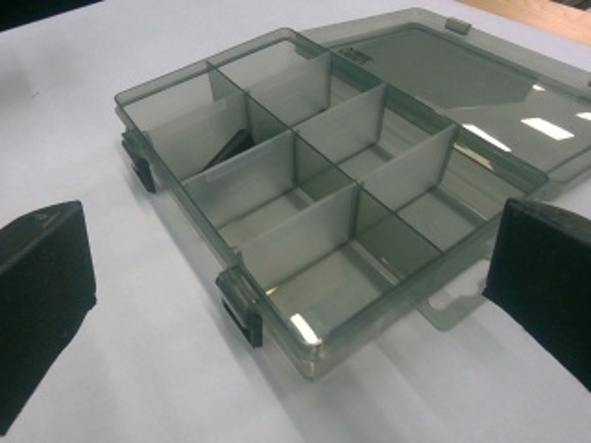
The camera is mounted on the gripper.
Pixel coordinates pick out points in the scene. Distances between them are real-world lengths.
distance from the point at x=17, y=287 to the point at x=237, y=410	120 mm
the point at x=322, y=227 z distance from camera	184 mm
farther one between the point at x=532, y=401 and the point at x=146, y=202	The point at x=146, y=202
depth of the point at x=17, y=287	62 mm
the point at x=414, y=419 z-depth	157 mm
the point at x=237, y=410 or the point at x=294, y=111 in front	The point at x=237, y=410
distance from the point at x=414, y=419 to the point at x=322, y=227	85 mm
